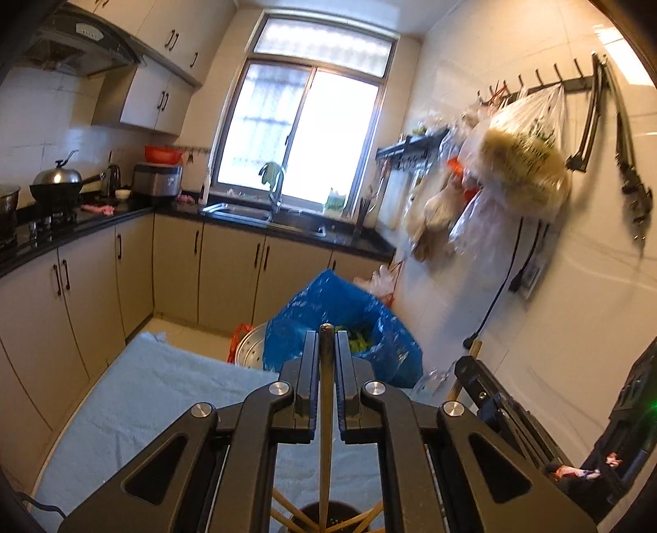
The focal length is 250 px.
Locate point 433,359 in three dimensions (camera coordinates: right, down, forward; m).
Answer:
(0.360, 0.289, 0.769)

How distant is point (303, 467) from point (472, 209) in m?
0.633

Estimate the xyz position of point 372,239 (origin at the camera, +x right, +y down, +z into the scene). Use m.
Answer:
(0.304, -0.234, 1.675)

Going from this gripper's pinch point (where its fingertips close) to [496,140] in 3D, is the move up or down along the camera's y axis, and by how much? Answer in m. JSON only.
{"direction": "up", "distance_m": 0.292}

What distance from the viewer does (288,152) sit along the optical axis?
171.1 cm

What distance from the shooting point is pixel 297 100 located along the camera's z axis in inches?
63.56

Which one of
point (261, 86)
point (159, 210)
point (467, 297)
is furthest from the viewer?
point (261, 86)

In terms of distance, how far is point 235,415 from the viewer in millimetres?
69

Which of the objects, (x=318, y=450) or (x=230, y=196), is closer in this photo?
(x=318, y=450)

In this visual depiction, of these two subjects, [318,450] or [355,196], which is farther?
[355,196]

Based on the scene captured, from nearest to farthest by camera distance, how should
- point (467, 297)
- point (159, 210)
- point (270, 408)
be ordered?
point (270, 408) < point (467, 297) < point (159, 210)

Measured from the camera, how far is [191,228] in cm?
124.6

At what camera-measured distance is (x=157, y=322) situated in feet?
4.591

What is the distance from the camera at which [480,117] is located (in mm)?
520

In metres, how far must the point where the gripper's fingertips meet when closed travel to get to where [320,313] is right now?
0.591

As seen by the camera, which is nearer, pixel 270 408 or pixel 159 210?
pixel 270 408

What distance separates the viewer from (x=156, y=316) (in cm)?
143.7

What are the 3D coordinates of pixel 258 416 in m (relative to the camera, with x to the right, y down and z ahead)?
(-0.021, 0.043, 0.065)

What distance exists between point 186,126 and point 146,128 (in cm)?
39.8

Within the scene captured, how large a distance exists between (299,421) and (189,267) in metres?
1.495

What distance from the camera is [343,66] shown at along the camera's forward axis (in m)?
1.488

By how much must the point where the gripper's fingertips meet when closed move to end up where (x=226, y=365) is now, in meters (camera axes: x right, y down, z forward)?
(-0.194, 0.142, 0.309)

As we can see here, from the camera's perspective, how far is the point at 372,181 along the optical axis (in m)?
1.657

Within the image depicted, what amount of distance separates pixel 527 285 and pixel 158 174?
1.646 meters

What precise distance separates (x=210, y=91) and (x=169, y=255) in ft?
4.214

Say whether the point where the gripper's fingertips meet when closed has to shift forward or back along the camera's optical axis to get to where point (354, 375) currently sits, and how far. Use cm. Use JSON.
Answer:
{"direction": "back", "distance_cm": 4.3}

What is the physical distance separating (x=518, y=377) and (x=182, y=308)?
1.705 meters
